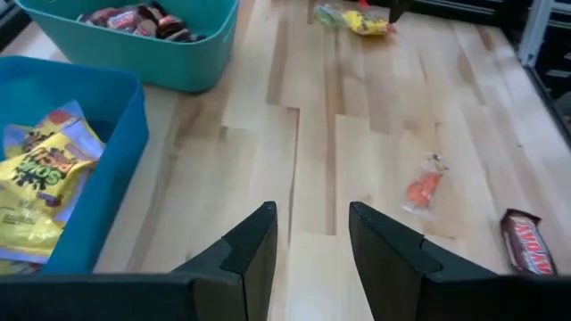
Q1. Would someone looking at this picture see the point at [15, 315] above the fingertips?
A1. No.

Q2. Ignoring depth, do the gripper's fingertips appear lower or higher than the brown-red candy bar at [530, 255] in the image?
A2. The gripper's fingertips are higher in the image.

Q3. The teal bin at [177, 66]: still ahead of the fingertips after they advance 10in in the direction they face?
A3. No

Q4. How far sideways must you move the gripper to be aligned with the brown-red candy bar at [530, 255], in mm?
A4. Something like 211mm right.

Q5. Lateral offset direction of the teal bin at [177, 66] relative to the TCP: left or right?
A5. Confirmed: left.

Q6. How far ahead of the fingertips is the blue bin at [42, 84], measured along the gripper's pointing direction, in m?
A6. It's 0.180m.

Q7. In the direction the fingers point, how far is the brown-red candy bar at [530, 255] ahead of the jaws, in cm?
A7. Around 12.1cm to go.

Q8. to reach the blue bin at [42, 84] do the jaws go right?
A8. No

